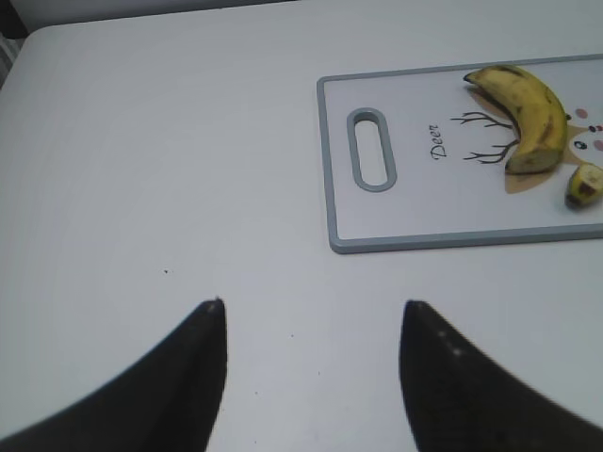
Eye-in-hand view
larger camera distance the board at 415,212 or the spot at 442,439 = The board at 415,212.
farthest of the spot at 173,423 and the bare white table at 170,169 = The bare white table at 170,169.
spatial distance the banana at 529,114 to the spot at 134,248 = 15.1 inches.
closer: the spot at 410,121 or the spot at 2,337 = The spot at 2,337.
